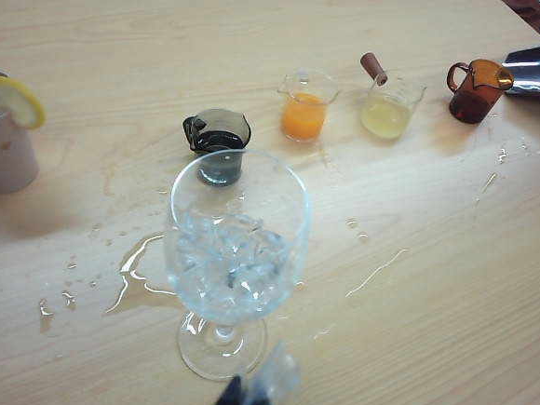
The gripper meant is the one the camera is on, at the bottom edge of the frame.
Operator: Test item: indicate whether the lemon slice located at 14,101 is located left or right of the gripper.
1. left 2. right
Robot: 1
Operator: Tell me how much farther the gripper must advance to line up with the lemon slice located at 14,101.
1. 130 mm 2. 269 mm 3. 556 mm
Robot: 2
